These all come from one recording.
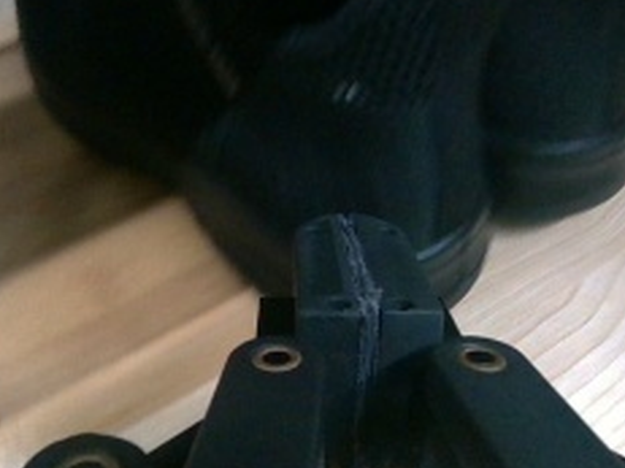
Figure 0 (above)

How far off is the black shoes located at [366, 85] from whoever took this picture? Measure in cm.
15.7 centimetres
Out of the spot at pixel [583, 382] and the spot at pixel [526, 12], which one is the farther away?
the spot at pixel [583, 382]
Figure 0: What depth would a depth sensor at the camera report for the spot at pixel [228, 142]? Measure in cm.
18.9 centimetres
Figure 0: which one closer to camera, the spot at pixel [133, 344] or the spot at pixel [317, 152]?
the spot at pixel [317, 152]
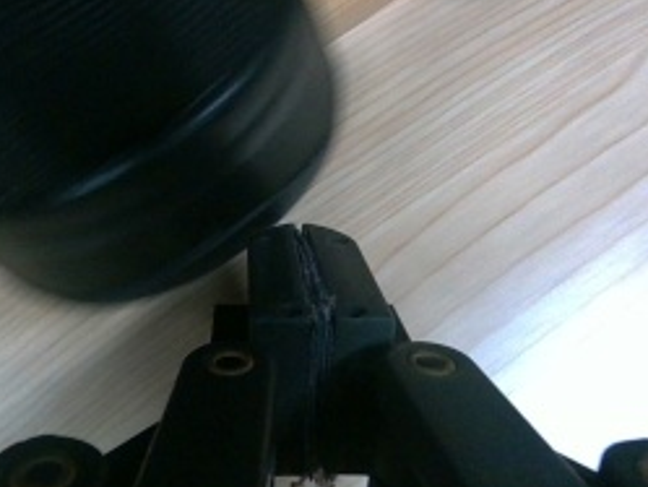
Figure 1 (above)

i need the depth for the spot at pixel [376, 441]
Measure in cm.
8.1 centimetres
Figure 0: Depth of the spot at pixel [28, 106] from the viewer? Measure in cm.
27.3 centimetres
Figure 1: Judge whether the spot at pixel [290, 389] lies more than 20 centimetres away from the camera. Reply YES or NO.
NO
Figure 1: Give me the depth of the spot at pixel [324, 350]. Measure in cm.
7.9 centimetres
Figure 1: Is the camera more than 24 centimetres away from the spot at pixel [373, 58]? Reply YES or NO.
NO
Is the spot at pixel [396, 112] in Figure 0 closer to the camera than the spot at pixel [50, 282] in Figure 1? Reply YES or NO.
NO
